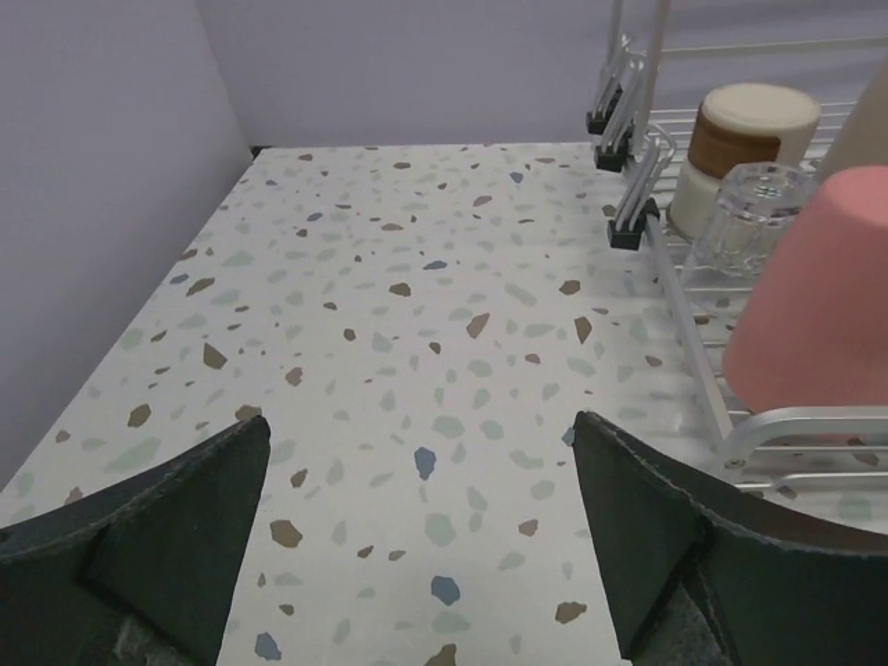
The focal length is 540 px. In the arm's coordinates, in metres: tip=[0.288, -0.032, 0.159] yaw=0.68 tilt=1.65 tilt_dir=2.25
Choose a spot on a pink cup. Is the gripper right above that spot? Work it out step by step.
Pink cup: at (812, 293)
Spot straight below the gripper: (462, 621)
Gap right in the picture ≈ 0.153 m
Gap up in the picture ≈ 0.079 m
Picture right, in the arm's axes = (cos(yaw), sin(yaw)) = (cos(0.68), sin(0.68)) = (0.778, 0.629)
Picture up, in the arm's axes = (-sin(yaw), cos(yaw)) = (-0.629, 0.778)
Move = gap right * picture right + gap up * picture up = 0.153 * (0.778, 0.629) + 0.079 * (-0.629, 0.778) = (0.069, 0.158) m
Target = tip + move = (0.288, -0.032) + (0.069, 0.158) = (0.357, 0.126) m
Distance to move = sqrt(0.069^2 + 0.158^2) = 0.172 m
Lined up (within 0.02 m)? 0.172 >= 0.02, so no
